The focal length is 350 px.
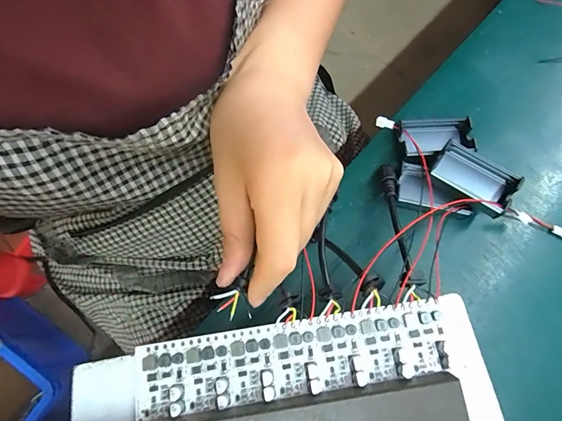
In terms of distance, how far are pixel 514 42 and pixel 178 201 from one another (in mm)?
318

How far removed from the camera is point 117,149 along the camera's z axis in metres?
0.194

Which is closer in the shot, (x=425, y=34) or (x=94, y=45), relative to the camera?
(x=94, y=45)

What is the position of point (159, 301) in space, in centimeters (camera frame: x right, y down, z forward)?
(-11.5, 8.6, 33.7)

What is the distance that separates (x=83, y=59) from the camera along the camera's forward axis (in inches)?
6.22

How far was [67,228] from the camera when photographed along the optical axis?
1.059 feet

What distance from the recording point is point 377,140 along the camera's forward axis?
270 mm

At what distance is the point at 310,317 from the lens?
19.8 cm

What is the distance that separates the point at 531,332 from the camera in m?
0.225

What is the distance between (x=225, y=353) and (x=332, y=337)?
0.059m

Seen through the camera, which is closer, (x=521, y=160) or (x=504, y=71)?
(x=521, y=160)

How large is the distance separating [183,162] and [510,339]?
23.9 centimetres

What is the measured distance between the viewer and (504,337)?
0.738 ft

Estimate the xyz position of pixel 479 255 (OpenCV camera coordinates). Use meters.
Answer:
(0.136, 0.031, 0.240)

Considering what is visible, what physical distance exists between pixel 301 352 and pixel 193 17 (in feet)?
0.596

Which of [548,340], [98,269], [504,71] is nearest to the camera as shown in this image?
[548,340]

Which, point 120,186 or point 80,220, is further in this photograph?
point 80,220

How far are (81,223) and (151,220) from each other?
64mm

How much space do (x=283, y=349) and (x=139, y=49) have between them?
169mm

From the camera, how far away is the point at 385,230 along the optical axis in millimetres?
255

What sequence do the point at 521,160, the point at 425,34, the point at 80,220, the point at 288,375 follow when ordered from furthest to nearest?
the point at 425,34, the point at 80,220, the point at 521,160, the point at 288,375

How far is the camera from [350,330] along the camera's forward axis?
0.631 feet

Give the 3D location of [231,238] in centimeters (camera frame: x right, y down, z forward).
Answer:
(-2.5, 1.4, 17.9)
